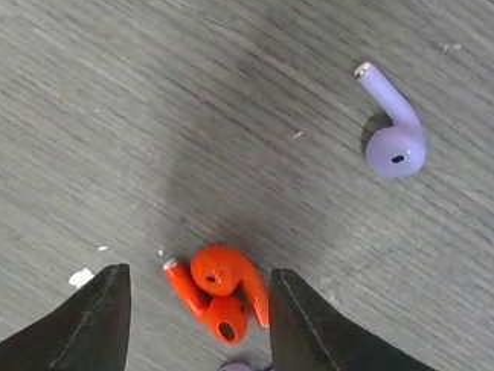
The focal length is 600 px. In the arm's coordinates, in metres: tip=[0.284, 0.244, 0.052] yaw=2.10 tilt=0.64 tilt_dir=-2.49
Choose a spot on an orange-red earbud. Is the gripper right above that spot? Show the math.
Orange-red earbud: pixel (220, 269)
Going straight down, the gripper lands at: (209, 240)
Offset right in the image ≈ 0.004 m
Offset up in the image ≈ -0.008 m
Image right, in the arm's axes = (cos(yaw), sin(yaw)) = (cos(2.10), sin(2.10)) = (-0.505, 0.863)
Image up, in the arm's axes = (-sin(yaw), cos(yaw)) = (-0.863, -0.505)
Move = offset right · image right + offset up · image up = 0.004 · (-0.505, 0.863) + (-0.008) · (-0.863, -0.505) = (0.005, 0.007) m
Goal = tip + move = (0.284, 0.244) + (0.005, 0.007) = (0.289, 0.251) m
Distance to move = √(0.005² + 0.007²) = 0.009 m
Lined up (within 0.02 m)? 0.009 < 0.02, so yes
